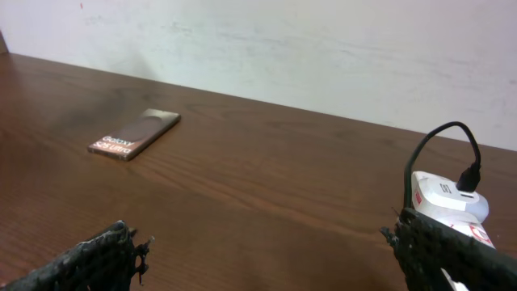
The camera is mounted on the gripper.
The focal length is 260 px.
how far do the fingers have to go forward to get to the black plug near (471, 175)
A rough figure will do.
18 centimeters more.
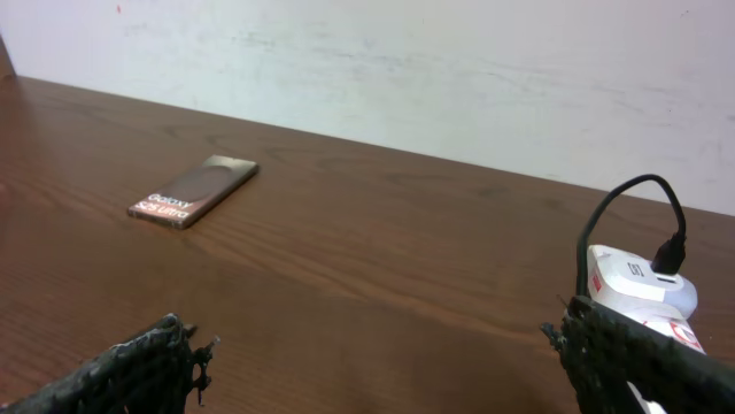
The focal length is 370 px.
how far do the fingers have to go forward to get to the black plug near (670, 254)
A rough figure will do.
18 centimeters more.
